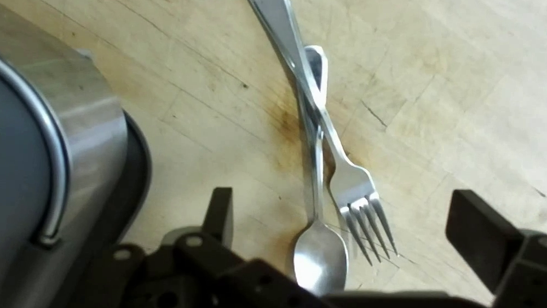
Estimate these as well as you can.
Would you say the point at (479, 91) sits under 100 millimetres away from the camera? True or false?

false

depth of the silver spoon near (320, 259)

266 millimetres

Need depth of the fork near (350, 182) from the camera.

259 millimetres

For this image, determine the depth of the point at (148, 188).

205 millimetres

Compute the depth of the point at (41, 257) in camera coordinates.

131 millimetres

So how far is the silver spoon near (320, 259) from the fork near (350, 182)?

55 millimetres

